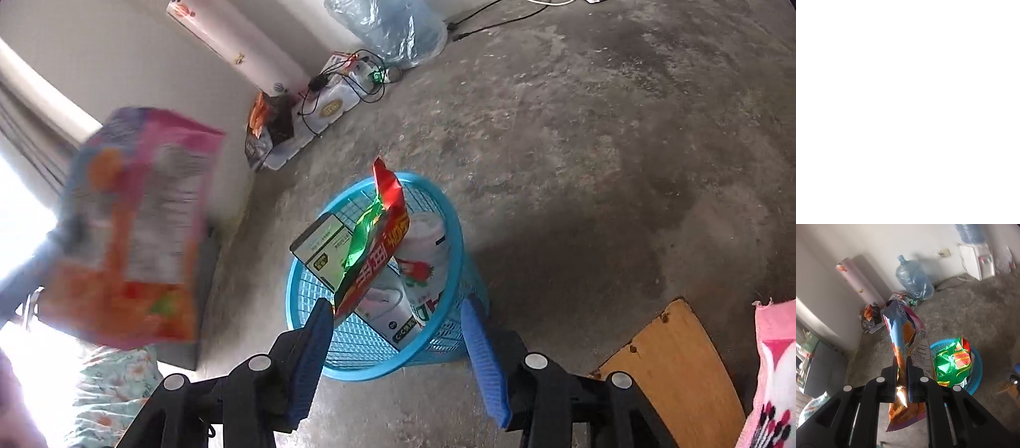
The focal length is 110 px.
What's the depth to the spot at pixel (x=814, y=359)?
68.3 cm

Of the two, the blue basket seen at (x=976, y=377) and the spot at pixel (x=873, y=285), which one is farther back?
the spot at pixel (x=873, y=285)

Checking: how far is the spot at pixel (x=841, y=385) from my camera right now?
86.1 cm

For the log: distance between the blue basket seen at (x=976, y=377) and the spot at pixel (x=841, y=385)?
115.0 cm

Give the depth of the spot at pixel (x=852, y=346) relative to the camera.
107.0 cm

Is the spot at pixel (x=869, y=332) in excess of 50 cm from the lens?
yes

